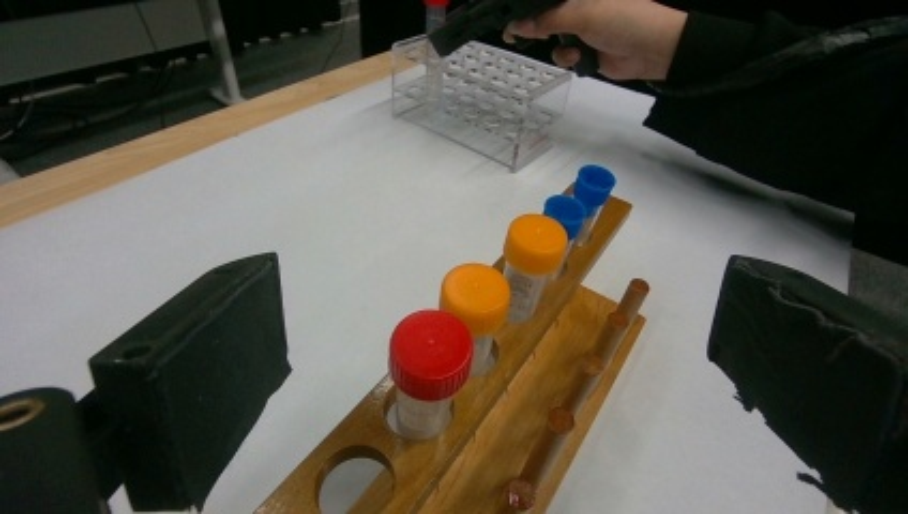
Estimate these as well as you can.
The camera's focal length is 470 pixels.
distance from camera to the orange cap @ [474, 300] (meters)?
approximately 0.136 meters
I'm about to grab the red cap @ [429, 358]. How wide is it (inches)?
approximately 0.8 inches
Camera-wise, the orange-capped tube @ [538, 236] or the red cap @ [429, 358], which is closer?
the red cap
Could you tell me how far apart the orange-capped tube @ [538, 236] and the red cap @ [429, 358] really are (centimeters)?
approximately 6.8 centimeters
